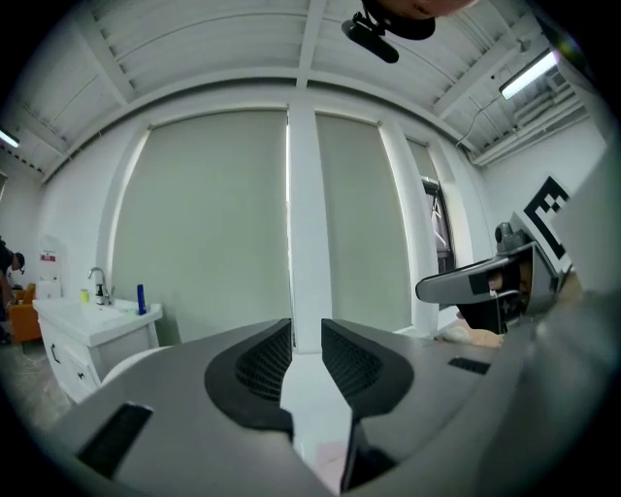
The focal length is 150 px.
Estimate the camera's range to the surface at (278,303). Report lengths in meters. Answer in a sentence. The estimated depth of the surface at (278,303) from the camera is 0.902 m.
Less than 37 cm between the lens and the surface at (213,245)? no
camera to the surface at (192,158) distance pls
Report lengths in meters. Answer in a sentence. From where the picture was taken, the surface at (192,158) is about 0.914 m away.
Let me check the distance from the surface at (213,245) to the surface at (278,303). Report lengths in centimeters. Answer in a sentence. The surface at (278,303) lies at a distance from the surface at (213,245) of about 57.6 cm.
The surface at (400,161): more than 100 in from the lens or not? no
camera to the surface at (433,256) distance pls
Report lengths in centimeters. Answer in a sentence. Seen from the camera, the surface at (433,256) lies at a depth of 95.5 cm.
